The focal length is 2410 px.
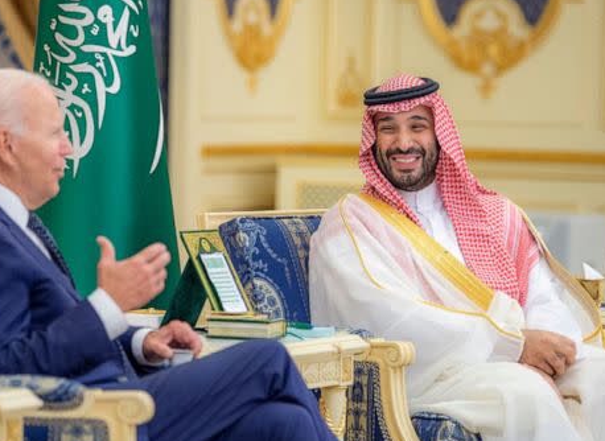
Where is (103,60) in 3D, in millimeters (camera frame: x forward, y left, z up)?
(7246, 599, 483)

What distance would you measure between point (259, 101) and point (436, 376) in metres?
5.75

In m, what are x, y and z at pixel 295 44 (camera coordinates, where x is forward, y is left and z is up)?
(11.94, 0.04, 0.88)

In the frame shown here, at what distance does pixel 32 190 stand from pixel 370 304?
1.68 m

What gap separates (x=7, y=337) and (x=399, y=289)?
78.9 inches

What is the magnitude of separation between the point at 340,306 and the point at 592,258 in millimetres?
5024

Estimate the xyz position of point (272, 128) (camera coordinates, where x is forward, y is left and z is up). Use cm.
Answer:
(1185, 15, 45)

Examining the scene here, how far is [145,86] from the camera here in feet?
24.6

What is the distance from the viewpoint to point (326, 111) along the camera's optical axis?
39.7 feet

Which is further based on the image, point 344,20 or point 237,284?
point 344,20

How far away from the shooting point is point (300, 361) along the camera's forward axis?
5.17 m

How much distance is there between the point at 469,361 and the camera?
6024 mm

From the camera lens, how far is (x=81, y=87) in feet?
23.6

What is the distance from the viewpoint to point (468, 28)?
11.8m

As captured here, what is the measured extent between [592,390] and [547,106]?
574 centimetres

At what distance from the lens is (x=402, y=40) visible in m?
12.0

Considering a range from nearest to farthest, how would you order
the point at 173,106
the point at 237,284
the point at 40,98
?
the point at 40,98, the point at 237,284, the point at 173,106

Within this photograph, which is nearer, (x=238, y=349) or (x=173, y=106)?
(x=238, y=349)

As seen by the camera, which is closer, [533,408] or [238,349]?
[238,349]

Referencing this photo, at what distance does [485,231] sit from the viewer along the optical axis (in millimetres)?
6612

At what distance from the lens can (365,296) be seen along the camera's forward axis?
20.0 feet

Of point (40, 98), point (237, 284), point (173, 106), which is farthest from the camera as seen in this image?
point (173, 106)

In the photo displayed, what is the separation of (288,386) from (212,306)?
0.89 metres
